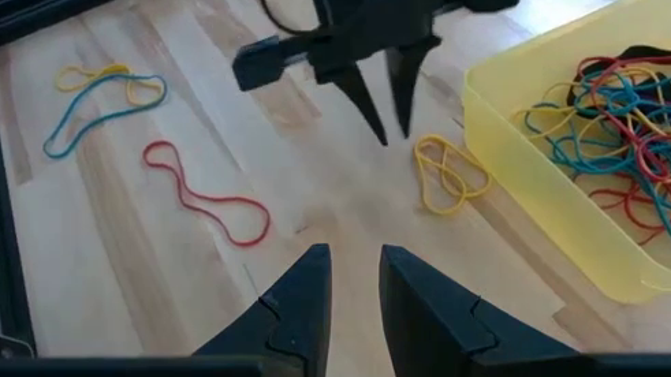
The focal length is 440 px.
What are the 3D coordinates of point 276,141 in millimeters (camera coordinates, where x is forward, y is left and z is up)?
(388, 52, 41)

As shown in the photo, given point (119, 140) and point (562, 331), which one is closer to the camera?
point (562, 331)

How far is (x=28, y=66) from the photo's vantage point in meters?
0.485

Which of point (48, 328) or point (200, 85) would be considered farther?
point (200, 85)

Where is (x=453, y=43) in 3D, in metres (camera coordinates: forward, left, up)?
(0.438, -0.114, 0.142)

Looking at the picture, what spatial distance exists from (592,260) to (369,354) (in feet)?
0.483

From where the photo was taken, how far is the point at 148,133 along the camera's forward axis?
0.408 m

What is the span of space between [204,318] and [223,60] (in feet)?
0.891

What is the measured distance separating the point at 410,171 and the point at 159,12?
36.8cm

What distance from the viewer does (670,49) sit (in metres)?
0.398

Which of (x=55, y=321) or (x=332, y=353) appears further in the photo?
(x=55, y=321)

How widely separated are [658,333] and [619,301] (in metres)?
0.027

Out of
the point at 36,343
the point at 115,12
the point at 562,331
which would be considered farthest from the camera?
the point at 115,12

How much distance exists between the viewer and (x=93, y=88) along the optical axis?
1.484 feet

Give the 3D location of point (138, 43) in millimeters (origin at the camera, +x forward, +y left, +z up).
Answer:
(488, 220, 162)

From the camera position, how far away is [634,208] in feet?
1.033

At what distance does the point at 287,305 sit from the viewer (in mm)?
72

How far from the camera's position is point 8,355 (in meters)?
0.266

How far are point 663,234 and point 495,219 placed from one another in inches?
4.21

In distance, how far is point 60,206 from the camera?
0.368 metres

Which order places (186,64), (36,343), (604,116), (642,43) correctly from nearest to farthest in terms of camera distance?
(36,343), (604,116), (642,43), (186,64)

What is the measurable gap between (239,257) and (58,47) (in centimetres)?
37.1

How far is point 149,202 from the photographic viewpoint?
1.189 ft
